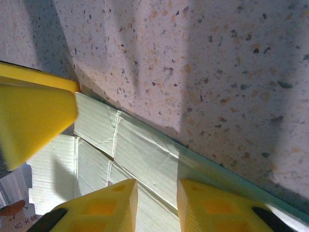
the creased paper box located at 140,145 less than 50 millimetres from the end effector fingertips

Yes

